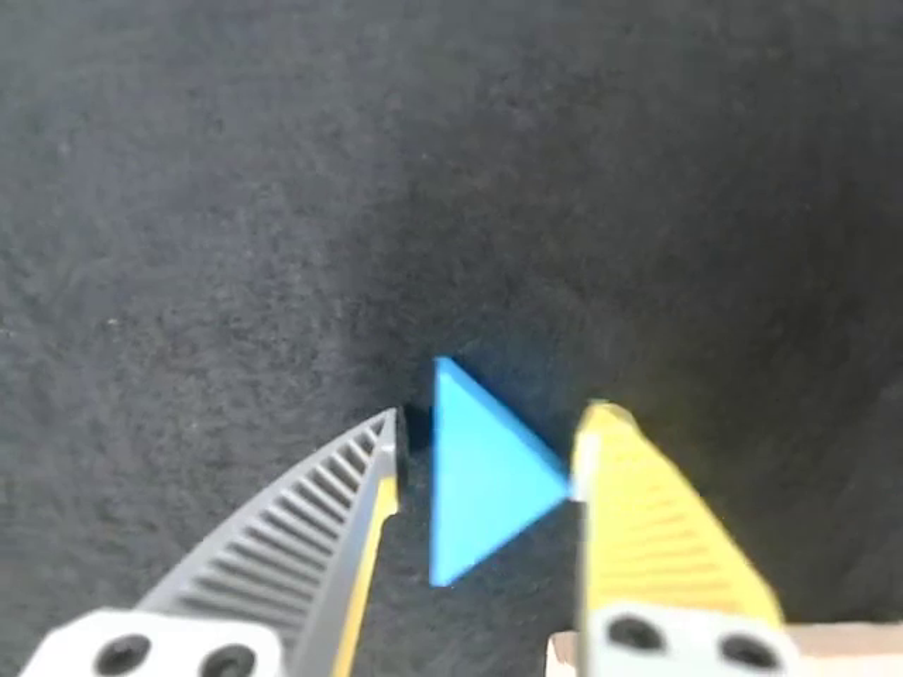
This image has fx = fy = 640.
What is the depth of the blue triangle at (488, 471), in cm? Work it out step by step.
Physical size ≈ 2.3 cm
Edges: (430, 471), (567, 473)
Size in pixels = √((567 - 430)² + (473 - 471)²) = 137 px
Depth = focal length × physical size / size in pixels = 640 × 2.3 / 137 = 10.7 cm
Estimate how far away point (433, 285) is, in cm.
9.2
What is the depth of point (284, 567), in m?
0.086
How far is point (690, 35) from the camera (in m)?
0.077
